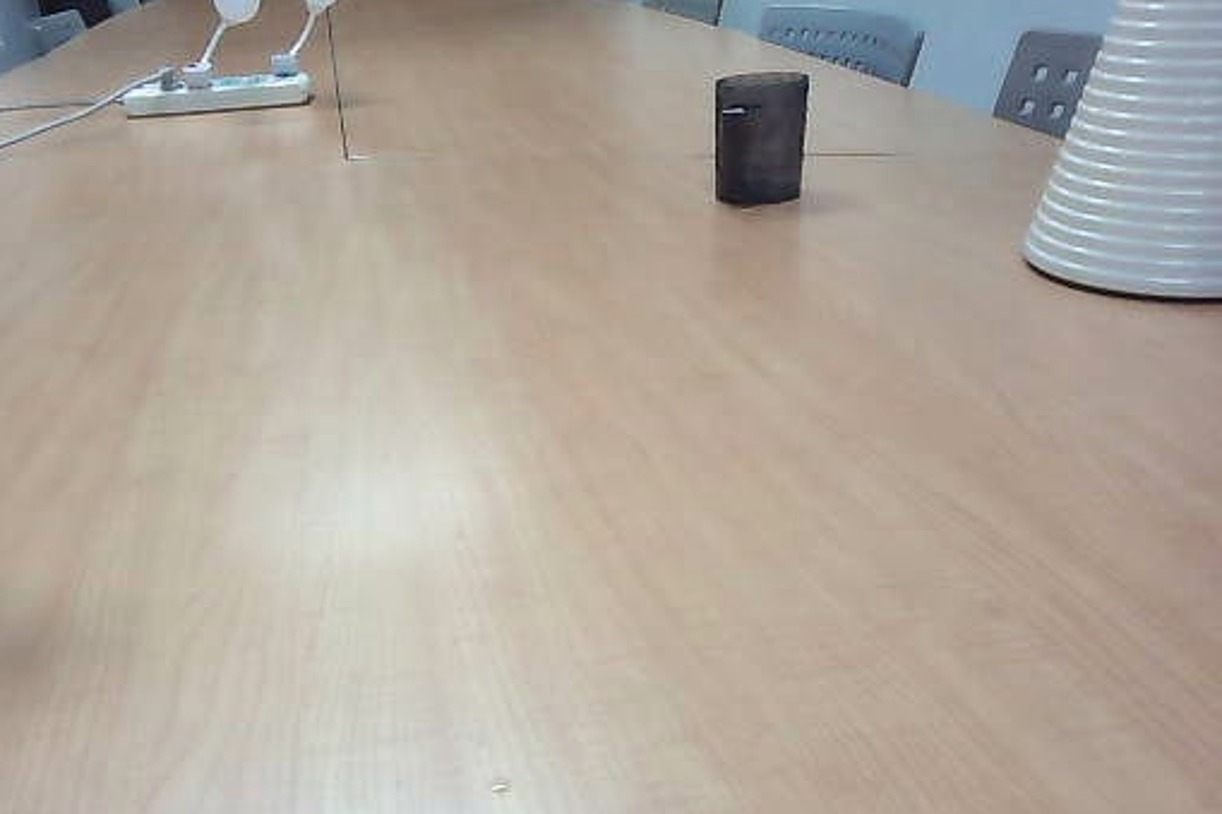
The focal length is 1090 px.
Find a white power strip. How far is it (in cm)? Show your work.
Position in the image: (258, 90)
Edge pixels: (123, 101), (310, 86)
Size in pixels = √((310 - 123)² + (101 - 86)²) = 188 px
Physical size ≈ 27.2 cm
Depth = focal length · physical size / size in pixels = 1090 · 27.2 / 188 = 157.7 cm
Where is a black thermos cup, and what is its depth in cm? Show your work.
Position in the image: (759, 106)
Edge pixels: (762, 73), (762, 202)
Size in pixels = 202 - 73 = 129 px
Physical size ≈ 10.1 cm
Depth = focal length · physical size / size in pixels = 1090 · 10.1 / 129 = 85.3 cm
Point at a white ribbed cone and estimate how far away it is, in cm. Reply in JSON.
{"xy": [1129, 219], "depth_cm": 63.4}
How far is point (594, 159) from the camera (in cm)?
112.1
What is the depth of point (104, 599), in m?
0.45
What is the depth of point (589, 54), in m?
1.83
